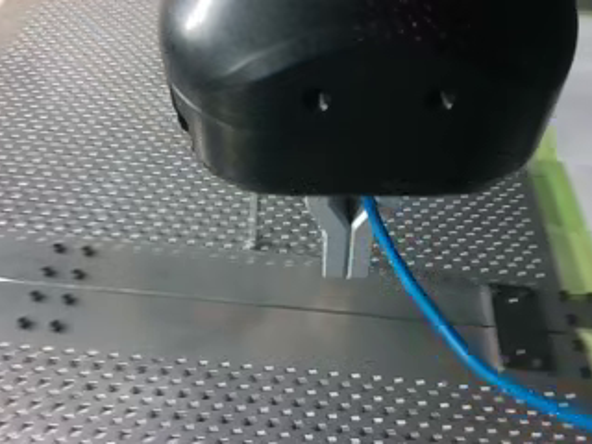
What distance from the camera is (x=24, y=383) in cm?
48.5

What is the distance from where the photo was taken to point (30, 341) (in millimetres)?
512

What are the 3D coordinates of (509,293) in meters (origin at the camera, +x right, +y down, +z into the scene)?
(0.222, 0.074, 0.580)

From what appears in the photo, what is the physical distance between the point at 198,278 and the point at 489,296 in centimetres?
29.9

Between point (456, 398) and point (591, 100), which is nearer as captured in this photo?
point (456, 398)

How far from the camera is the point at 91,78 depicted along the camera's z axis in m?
0.788

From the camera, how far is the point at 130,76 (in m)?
0.796

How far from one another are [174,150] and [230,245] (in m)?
0.167

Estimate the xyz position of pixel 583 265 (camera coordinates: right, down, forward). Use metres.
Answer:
(0.318, 0.048, 0.618)

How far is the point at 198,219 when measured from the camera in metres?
0.627

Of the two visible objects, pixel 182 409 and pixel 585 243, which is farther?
pixel 585 243

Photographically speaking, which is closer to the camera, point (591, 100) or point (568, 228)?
point (568, 228)

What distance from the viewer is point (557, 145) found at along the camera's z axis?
76.1 cm

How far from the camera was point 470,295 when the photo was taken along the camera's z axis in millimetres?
581

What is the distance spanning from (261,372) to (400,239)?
22.3cm

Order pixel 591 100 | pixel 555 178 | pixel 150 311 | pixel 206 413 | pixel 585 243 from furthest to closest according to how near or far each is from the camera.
pixel 591 100 > pixel 555 178 > pixel 585 243 > pixel 150 311 > pixel 206 413

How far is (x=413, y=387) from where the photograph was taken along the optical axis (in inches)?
19.91

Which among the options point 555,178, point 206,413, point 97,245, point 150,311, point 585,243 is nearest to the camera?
point 206,413

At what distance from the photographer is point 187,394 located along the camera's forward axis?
488 millimetres

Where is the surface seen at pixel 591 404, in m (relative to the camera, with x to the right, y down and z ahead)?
(0.269, 0.166, 0.506)

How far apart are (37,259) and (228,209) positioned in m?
0.202

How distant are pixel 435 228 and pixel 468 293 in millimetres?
91

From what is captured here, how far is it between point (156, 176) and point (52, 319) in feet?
0.687
